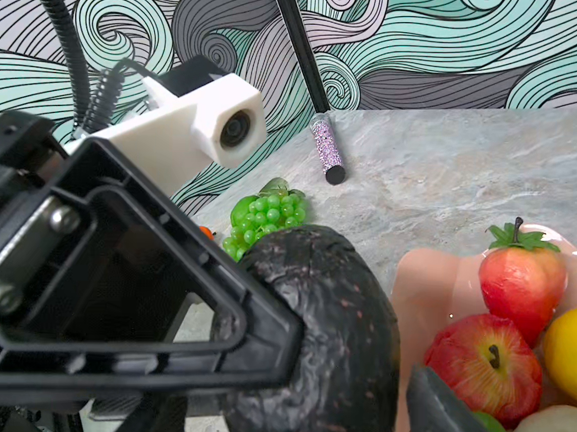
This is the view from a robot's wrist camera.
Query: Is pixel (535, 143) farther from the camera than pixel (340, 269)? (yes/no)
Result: yes
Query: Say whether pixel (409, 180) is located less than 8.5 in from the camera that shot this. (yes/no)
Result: no
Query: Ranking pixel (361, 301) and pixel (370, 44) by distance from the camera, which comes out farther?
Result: pixel (370, 44)
